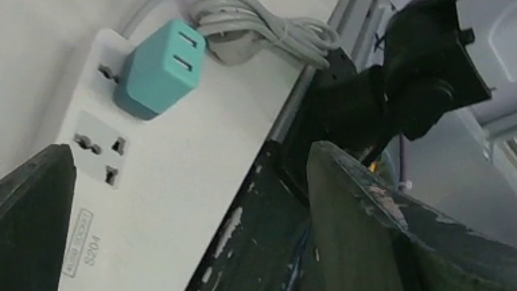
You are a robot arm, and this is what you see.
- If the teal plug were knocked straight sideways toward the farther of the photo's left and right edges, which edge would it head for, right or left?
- Right
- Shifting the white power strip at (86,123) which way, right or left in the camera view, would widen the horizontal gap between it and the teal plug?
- Left
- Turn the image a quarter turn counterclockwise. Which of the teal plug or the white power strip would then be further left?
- The teal plug
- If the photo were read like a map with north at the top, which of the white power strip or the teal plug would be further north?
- The teal plug
